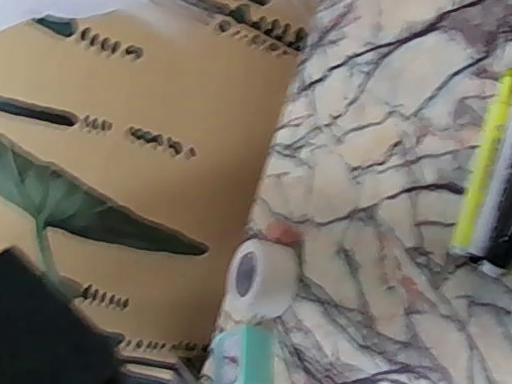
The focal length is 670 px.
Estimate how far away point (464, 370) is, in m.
0.376
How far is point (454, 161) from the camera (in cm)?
45.2
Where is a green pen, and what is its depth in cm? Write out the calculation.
Pixel: (499, 111)
Endpoints: (456, 253), (511, 68)
Size in pixels = √((511 - 456)² + (253 - 68)²) = 193 px
True size ≈ 12.2 cm
Distance from the camera = focal length × true size / size in pixels = 670 × 12.2 / 193 = 42.4 cm
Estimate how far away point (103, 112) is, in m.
0.699
